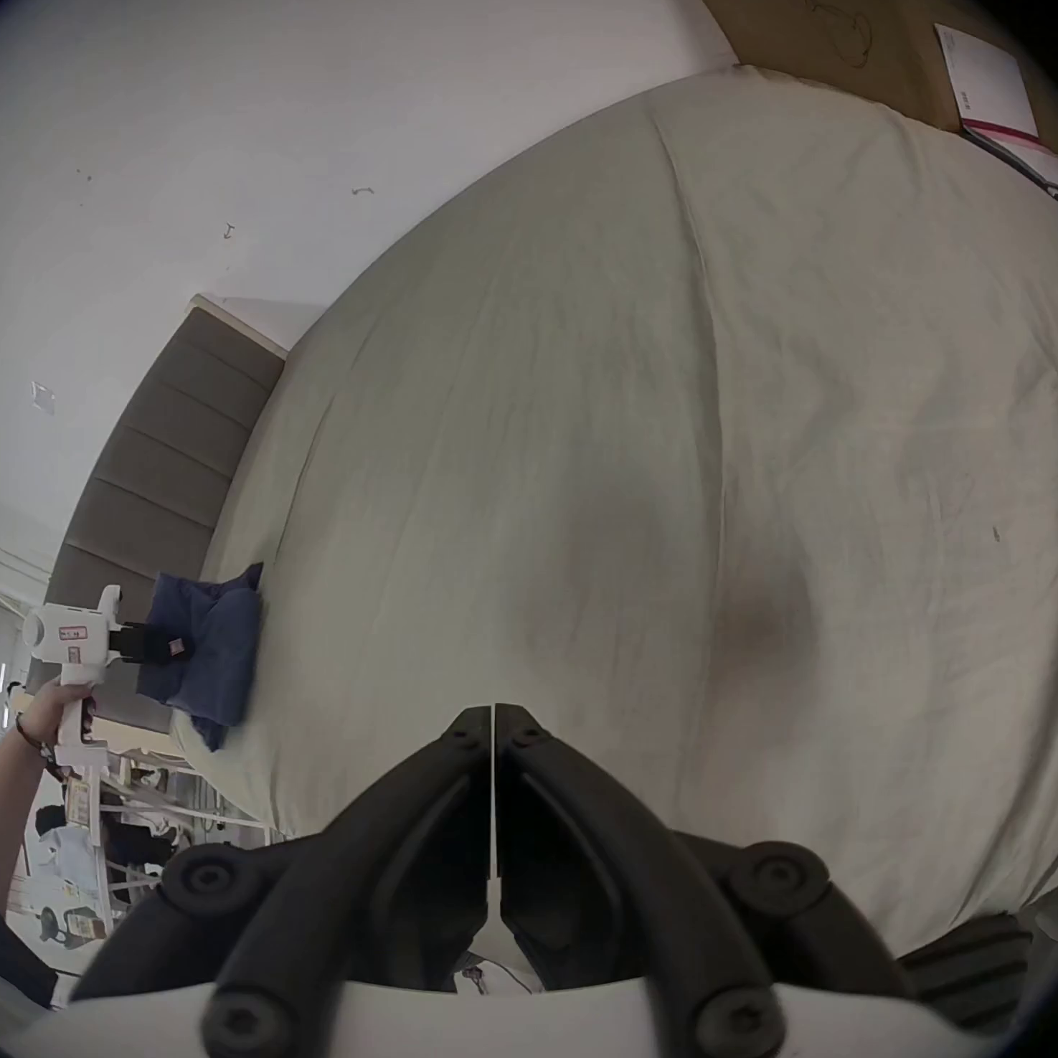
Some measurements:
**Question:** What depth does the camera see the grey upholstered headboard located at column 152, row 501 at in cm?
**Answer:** ~73.3 centimetres

